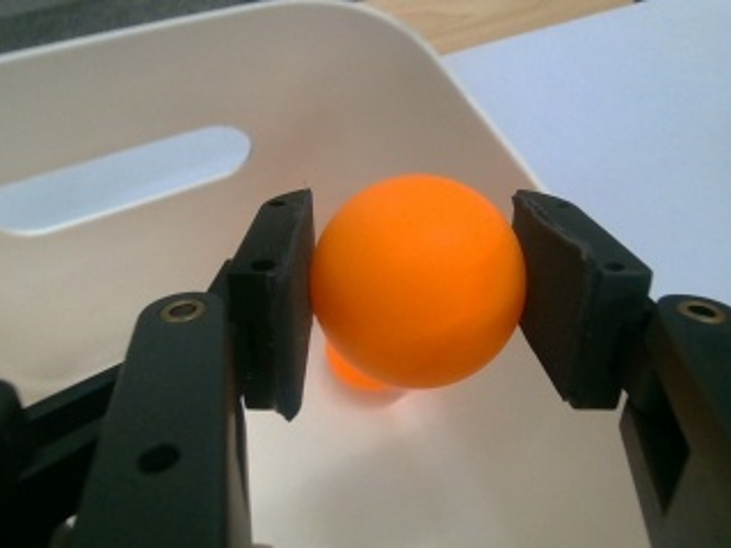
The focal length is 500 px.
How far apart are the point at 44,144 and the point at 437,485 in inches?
7.62

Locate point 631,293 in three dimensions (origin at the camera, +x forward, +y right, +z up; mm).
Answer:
(79, 43, -3)

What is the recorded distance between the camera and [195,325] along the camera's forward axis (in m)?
0.07

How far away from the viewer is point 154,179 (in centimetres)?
27.6

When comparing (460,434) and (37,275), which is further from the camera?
(460,434)

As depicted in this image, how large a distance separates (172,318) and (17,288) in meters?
0.14

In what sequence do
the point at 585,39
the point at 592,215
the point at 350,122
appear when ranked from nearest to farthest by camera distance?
the point at 350,122, the point at 592,215, the point at 585,39

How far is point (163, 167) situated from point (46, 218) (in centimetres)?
6.4

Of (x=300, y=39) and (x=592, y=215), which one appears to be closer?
(x=300, y=39)

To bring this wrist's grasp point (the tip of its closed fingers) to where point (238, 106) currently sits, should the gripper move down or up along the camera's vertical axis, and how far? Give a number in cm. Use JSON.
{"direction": "up", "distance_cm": 4.8}

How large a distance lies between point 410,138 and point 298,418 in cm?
14.0

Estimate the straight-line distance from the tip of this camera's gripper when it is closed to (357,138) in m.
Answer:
0.07

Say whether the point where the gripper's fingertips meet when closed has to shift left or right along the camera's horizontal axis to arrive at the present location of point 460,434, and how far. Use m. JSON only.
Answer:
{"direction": "right", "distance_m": 0.034}

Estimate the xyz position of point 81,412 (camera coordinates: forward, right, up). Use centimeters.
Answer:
(7.5, -4.2, -2.1)

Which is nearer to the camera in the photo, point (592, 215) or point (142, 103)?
point (142, 103)

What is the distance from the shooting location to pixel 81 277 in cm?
19.0

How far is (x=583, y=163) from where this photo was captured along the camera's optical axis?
30.7cm

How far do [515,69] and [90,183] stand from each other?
11.06 inches

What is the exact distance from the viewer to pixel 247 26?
0.14 meters

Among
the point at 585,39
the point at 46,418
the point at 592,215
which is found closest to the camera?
the point at 46,418

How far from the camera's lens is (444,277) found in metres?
0.09

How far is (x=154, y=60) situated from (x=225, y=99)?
0.02 metres

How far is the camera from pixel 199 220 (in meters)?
0.19

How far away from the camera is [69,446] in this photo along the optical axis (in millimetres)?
68

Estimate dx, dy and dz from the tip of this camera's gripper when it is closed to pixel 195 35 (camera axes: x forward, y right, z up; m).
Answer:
(0.027, -0.054, 0.060)

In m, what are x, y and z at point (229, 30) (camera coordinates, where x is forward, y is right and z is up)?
(0.137, -0.037, 0.067)

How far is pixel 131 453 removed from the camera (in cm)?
5.3
